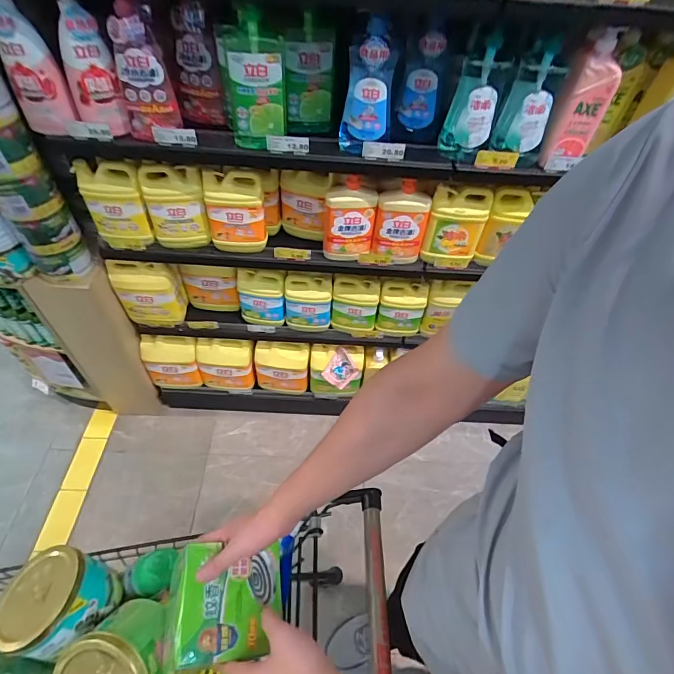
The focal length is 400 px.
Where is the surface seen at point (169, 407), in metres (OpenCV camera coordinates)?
(-0.719, 0.303, 1.734)

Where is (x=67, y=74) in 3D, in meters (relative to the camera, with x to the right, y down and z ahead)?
(-0.544, -0.530, 0.817)

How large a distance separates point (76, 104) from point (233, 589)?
97.7 centimetres

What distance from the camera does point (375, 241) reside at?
3.585 ft

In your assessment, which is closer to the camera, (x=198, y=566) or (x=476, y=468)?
(x=198, y=566)

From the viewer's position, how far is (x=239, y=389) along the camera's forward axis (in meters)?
1.64

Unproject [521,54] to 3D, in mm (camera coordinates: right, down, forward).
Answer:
(349, -533, 764)

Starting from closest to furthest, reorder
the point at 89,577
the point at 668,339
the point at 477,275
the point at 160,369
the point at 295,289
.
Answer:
the point at 668,339, the point at 89,577, the point at 477,275, the point at 295,289, the point at 160,369

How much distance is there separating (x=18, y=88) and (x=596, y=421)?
44.86 inches

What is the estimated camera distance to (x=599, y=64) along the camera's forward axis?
75.0 cm

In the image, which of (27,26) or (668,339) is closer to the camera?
(668,339)

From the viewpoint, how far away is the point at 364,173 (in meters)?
0.93

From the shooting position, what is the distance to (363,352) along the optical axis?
58.56 inches

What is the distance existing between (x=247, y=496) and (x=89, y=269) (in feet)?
3.19

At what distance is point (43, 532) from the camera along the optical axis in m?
1.42

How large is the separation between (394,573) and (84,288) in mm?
1333

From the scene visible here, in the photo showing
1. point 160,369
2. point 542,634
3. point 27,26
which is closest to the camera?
point 542,634

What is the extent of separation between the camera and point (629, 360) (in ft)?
0.78

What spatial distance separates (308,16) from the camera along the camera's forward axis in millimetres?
686

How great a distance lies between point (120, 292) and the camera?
1.27 metres

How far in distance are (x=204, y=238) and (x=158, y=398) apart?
0.85 m

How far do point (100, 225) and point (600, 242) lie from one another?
46.85 inches

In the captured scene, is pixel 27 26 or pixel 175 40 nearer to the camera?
pixel 27 26
